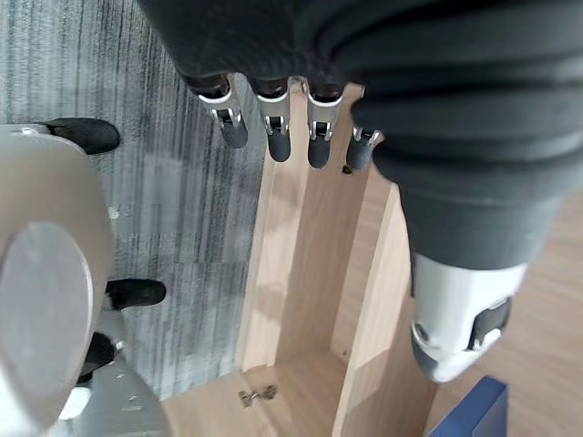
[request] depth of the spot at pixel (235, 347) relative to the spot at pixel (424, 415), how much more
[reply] around 152 mm
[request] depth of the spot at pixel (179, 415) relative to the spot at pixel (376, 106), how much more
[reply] around 643 mm
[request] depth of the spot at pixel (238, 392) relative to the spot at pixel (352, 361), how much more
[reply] around 284 mm
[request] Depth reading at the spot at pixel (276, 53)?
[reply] around 72 mm
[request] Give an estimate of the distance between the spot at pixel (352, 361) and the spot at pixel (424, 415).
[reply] around 404 mm
